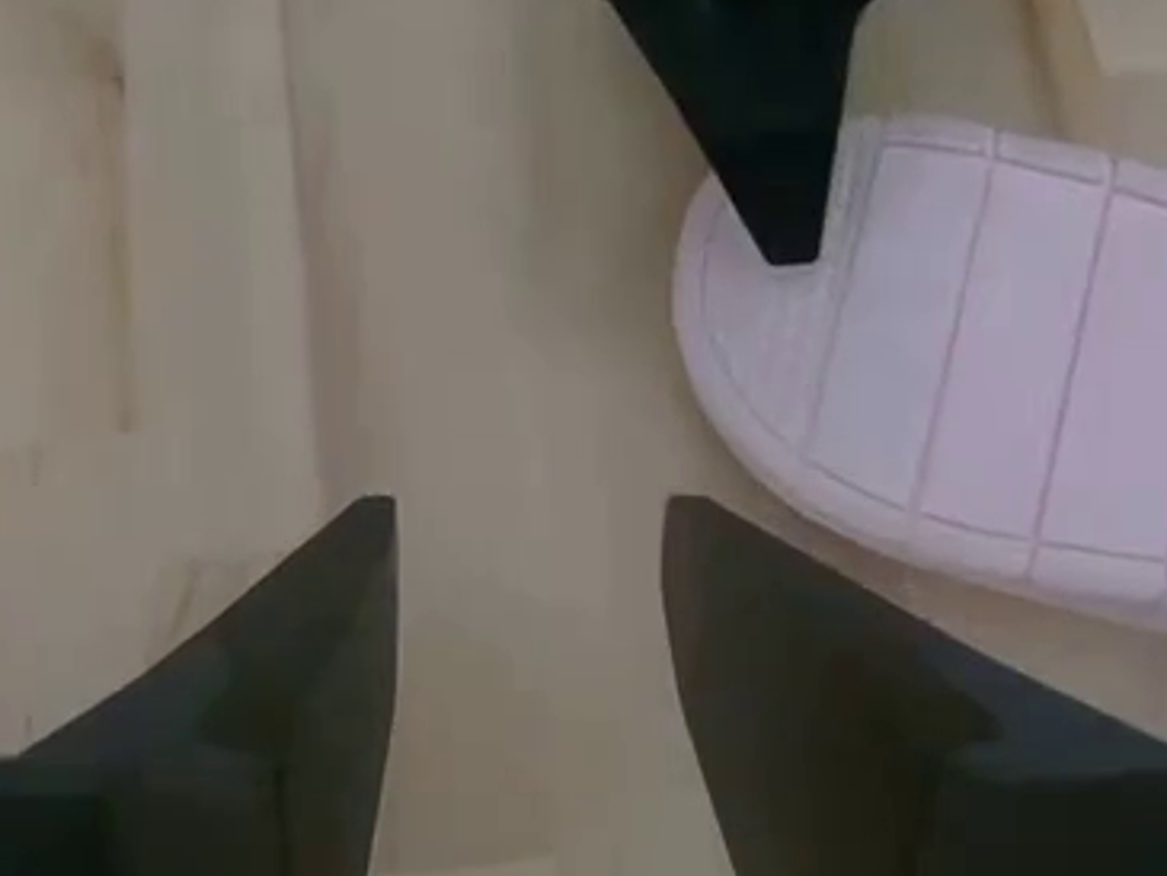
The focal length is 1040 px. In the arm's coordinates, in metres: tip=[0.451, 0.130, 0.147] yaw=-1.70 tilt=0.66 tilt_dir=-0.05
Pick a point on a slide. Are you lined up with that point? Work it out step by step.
Slide: at (1095, 394)
Going straight down, the gripper lands at: (526, 612)
Offset right in the image ≈ 0.120 m
Offset up in the image ≈ 0.042 m
Image right, in the arm's axes = (cos(yaw), sin(yaw)) = (cos(-1.70), sin(-1.70)) = (-0.129, -0.992)
Image up, in the arm's axes = (-sin(yaw), cos(yaw)) = (0.992, -0.129)
Move = offset right * image right + offset up * image up = 0.120 * (-0.129, -0.992) + 0.042 * (0.992, -0.129) = (0.026, -0.124) m
Target = tip + move = (0.451, 0.130) + (0.026, -0.124) = (0.477, 0.006) m
Distance to move = sqrt(0.026^2 + (-0.124)^2) = 0.127 m
Lined up (within 0.02 m)? 0.127 >= 0.02, so no
